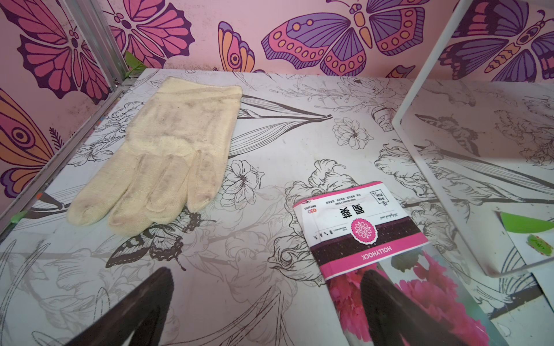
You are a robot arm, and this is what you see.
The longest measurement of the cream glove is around 24.5 cm.
